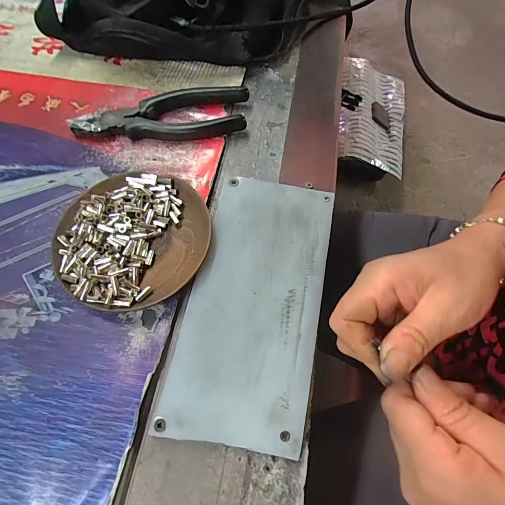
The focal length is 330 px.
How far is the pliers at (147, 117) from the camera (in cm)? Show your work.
Edge pixels: (68, 121), (246, 101)
Actual size across the line of sight ≈ 17.1 cm
Size in the image = √((246 - 68)² + (121 - 101)²) = 179 px
Depth = focal length · actual size / size in the image = 330 · 17.1 / 179 = 31.5 cm
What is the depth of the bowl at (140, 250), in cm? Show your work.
Edge pixels: (52, 239), (211, 239)
Actual size across the line of sight ≈ 12.4 cm
Size in the image = 211 - 52 = 159 px
Depth = focal length · actual size / size in the image = 330 · 12.4 / 159 = 25.7 cm
